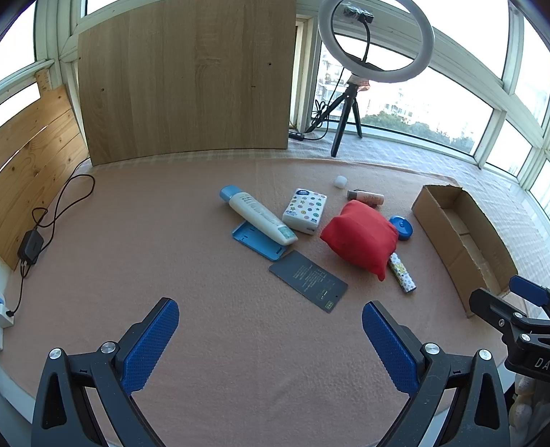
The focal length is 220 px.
Q: Does the camera see point <142, 134> at a greater distance than point <97, 257>?
A: Yes.
Q: Say the depth of point <152, 205>.
A: 36.2cm.
Q: Which sits closer to the camera, point <282, 323> or point <208, 126>, in this frame?
A: Point <282, 323>.
Q: Is point <431, 257> less than 20cm out from the lens?
A: No.
